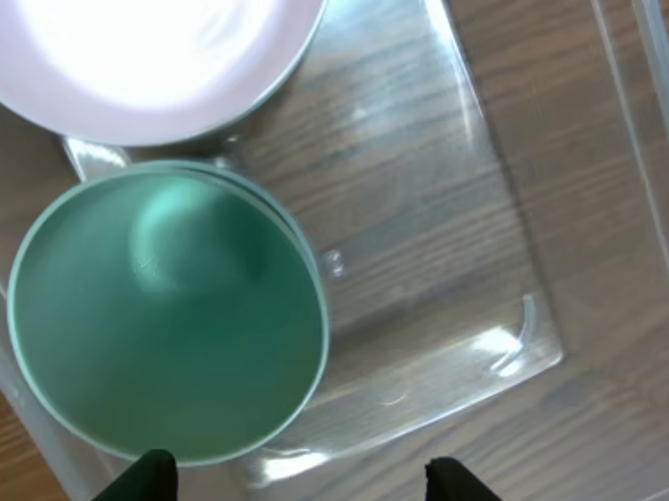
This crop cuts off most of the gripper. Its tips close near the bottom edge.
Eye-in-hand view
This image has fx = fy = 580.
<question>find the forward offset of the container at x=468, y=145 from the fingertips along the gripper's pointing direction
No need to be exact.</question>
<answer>0.17 metres</answer>
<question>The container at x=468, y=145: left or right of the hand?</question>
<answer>Right</answer>
